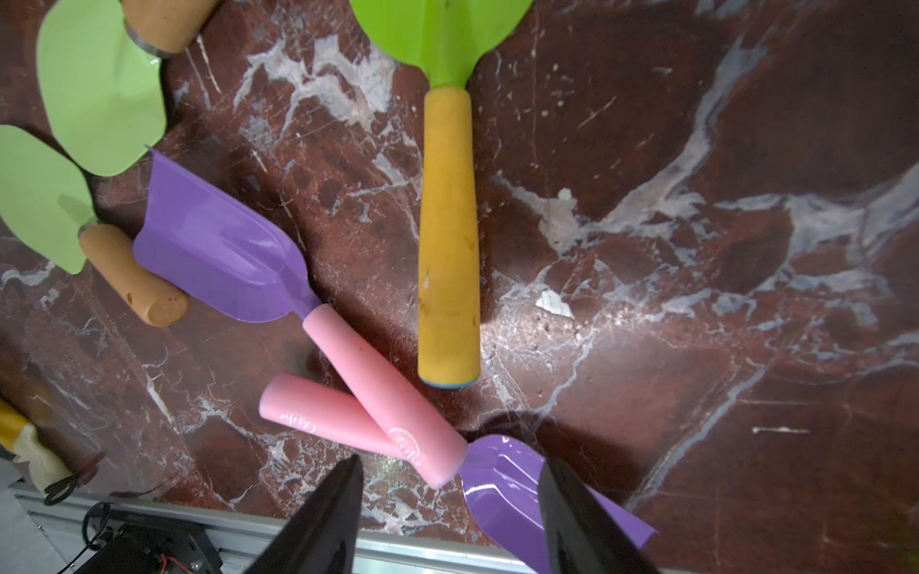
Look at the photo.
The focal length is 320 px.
<question>What's the left/right, up/down, in/out move that gets the jaws onto the purple scoop at pixel column 206, row 242 (cm)? Digits only. Use signs: + is left and up and forward.</question>
<answer>12.7, 3.3, 9.6</answer>
<question>Q: in the gripper's own frame, how should the end effector translate to align with the pointed green shovel at pixel column 435, row 34 (cm)? Digits only. Positive means left and up.</question>
<answer>0.6, 11.2</answer>
<question>Tell me whether the jaws would still fall short of the pointed green shovel at pixel column 435, row 34 once pushed 20 cm along their axis. (yes/no)</question>
<answer>No.</answer>
